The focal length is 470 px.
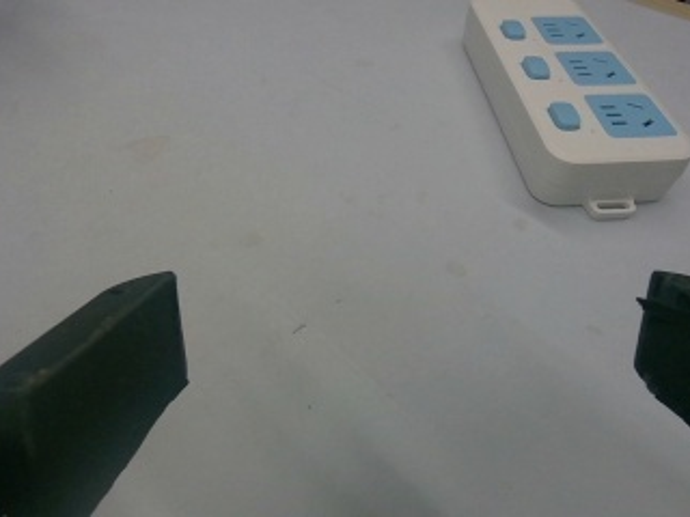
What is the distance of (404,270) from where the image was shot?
0.641 ft

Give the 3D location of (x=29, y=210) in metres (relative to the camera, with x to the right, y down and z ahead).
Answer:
(-0.142, -0.022, 0.217)

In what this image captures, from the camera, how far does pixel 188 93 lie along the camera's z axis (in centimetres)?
27.6

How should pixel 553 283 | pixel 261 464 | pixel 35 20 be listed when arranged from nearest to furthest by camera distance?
pixel 261 464, pixel 553 283, pixel 35 20

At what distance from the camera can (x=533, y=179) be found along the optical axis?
217 millimetres

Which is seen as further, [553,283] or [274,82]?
[274,82]

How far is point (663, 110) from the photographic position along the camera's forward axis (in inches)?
8.66

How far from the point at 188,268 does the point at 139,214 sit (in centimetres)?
4.2

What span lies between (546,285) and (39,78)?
0.998 feet

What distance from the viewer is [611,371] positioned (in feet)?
0.545

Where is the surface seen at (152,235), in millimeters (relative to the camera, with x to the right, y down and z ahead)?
(-84, -10, 207)

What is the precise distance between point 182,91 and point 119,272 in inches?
5.17

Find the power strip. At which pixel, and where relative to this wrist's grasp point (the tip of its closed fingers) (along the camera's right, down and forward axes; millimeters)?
[572,98], offset (98, -88, 113)

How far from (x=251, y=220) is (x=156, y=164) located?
64mm

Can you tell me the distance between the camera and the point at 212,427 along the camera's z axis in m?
0.155

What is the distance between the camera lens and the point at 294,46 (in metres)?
0.311

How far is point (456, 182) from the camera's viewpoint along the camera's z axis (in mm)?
230

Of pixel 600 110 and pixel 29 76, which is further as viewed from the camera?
pixel 29 76
